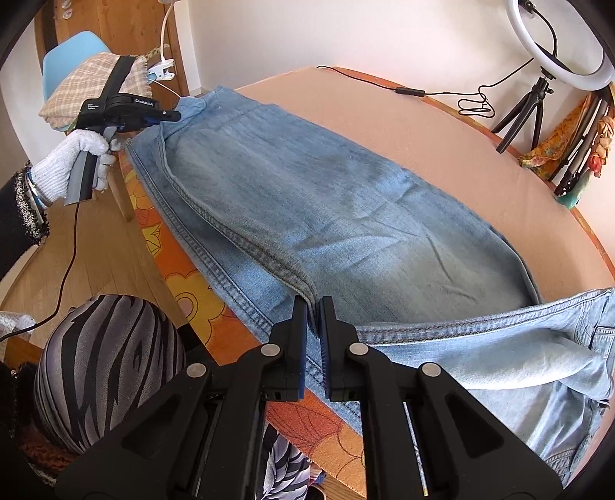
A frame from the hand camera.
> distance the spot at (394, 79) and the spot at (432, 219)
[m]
roughly 0.51 metres
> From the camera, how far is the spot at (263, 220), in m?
roughly 0.20 metres
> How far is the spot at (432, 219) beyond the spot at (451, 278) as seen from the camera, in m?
roughly 0.03 metres
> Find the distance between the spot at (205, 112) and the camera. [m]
roughly 0.35 metres
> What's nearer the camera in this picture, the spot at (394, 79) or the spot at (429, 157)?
the spot at (429, 157)
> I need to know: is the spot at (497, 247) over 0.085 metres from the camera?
yep
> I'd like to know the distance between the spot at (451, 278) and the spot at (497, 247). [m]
roughly 0.08 metres
